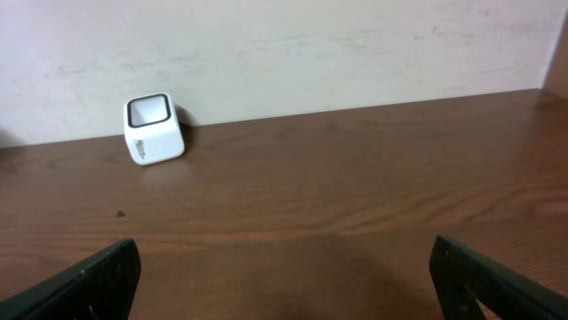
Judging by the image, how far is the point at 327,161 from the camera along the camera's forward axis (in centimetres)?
44.7

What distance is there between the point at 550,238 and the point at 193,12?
22.96 inches

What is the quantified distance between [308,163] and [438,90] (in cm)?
34.9

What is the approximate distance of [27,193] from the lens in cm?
47.9

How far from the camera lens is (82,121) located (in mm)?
609

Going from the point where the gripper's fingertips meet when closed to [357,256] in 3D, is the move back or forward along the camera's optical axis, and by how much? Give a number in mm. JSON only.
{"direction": "forward", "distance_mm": 197}

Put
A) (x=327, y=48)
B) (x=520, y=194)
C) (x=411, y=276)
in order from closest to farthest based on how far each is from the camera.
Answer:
(x=411, y=276), (x=520, y=194), (x=327, y=48)

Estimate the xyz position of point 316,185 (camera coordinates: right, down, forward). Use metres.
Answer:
(0.048, 0.037, 0.399)

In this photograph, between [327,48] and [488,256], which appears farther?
[327,48]

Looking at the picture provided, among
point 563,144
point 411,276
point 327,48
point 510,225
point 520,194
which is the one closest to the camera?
point 411,276

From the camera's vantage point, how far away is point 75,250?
0.351 metres

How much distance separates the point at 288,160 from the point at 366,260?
0.216 m

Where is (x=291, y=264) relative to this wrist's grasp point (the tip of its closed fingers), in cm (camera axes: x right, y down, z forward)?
(1.1, 7.3, 20.0)

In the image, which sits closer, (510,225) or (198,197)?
(510,225)

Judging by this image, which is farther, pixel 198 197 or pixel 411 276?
pixel 198 197

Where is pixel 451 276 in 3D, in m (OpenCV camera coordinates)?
(0.050, 0.035, 0.084)

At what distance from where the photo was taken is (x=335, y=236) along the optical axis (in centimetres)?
31.8

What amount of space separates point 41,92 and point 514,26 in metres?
0.925

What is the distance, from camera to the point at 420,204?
13.47 inches

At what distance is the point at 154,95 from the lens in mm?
534

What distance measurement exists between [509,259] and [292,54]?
447mm

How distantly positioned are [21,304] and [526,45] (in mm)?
758

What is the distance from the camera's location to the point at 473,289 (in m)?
0.074

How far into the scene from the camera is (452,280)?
0.273 ft

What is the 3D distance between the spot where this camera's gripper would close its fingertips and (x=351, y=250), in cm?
22.5

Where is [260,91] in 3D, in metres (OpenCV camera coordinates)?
(-0.042, -0.137, 0.583)

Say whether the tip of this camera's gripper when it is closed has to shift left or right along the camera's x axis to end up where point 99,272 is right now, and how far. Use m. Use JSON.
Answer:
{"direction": "left", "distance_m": 0.047}
